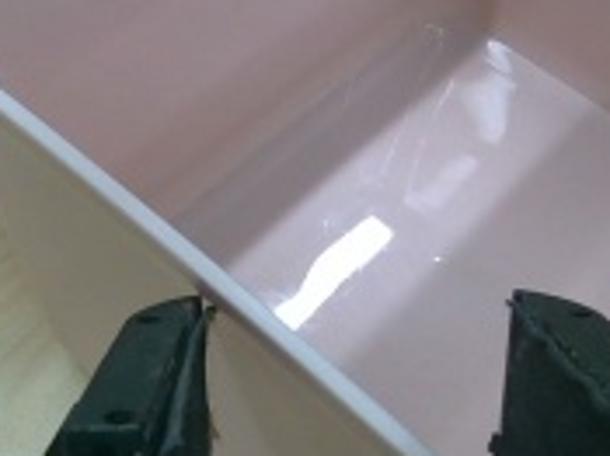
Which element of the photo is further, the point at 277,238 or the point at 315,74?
the point at 315,74

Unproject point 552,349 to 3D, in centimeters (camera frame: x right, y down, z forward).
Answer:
(2.8, 1.4, 8.4)

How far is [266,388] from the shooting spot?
0.10 meters

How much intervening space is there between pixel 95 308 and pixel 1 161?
0.141 feet

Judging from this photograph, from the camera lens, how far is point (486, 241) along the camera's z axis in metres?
0.26

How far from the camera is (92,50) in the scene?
0.19m

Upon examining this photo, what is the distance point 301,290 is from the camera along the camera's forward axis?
0.24 m

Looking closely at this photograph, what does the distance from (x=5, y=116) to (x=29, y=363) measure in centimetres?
13.5

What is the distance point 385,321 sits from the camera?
0.24 m

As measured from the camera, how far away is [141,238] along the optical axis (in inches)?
3.85

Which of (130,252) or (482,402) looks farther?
(482,402)

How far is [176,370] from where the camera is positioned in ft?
0.27

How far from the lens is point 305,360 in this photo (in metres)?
0.09

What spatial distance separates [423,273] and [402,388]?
0.04 meters

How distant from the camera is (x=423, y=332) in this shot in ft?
0.78

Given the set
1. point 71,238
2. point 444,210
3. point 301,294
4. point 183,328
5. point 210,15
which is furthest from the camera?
point 444,210

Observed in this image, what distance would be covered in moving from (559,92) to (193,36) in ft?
0.51

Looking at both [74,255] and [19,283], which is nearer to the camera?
[74,255]

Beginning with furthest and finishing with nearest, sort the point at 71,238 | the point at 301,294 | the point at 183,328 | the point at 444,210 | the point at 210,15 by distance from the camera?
1. the point at 444,210
2. the point at 301,294
3. the point at 210,15
4. the point at 71,238
5. the point at 183,328

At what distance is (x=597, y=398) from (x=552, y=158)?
8.76 inches

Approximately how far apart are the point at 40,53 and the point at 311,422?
0.407ft

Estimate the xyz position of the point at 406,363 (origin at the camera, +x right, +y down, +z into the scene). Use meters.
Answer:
(0.031, 0.042, 0.230)

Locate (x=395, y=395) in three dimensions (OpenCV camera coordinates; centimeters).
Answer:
(2.7, 5.0, 22.4)
